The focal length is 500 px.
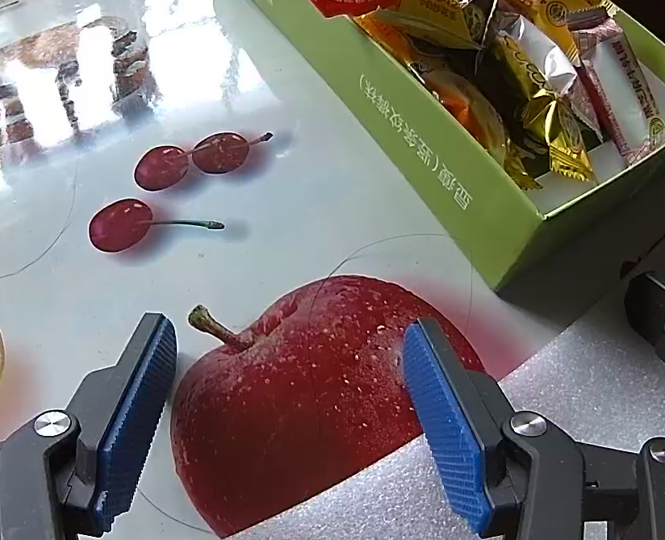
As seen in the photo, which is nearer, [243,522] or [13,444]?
[13,444]

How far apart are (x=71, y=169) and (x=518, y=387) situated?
157 millimetres

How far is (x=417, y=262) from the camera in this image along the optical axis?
0.148m

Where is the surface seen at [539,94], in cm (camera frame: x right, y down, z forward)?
(7.7, -6.1, 16.1)

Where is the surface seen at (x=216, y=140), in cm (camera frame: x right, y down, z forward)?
(-4.0, -4.5, 16.5)

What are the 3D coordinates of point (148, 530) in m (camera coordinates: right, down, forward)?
(-0.041, 0.064, 0.101)

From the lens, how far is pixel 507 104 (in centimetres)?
16.5

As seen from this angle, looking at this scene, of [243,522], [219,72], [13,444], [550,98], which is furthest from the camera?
[219,72]

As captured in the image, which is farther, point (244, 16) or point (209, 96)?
point (244, 16)

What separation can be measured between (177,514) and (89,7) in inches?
9.30

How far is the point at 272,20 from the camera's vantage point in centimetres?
20.5

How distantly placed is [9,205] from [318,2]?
0.124 metres

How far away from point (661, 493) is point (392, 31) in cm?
15.9

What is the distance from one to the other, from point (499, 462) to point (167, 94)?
0.168m

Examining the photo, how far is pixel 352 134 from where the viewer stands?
173 mm

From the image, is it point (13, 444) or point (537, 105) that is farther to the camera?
point (537, 105)

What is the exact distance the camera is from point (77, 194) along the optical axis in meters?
0.147

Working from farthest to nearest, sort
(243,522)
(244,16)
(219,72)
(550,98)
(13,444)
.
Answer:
(244,16), (219,72), (550,98), (243,522), (13,444)

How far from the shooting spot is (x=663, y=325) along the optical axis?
0.409ft

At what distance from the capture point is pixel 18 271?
0.425ft

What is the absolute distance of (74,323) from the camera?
12.5 cm

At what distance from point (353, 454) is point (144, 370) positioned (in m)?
0.055

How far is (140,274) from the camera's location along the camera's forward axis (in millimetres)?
136
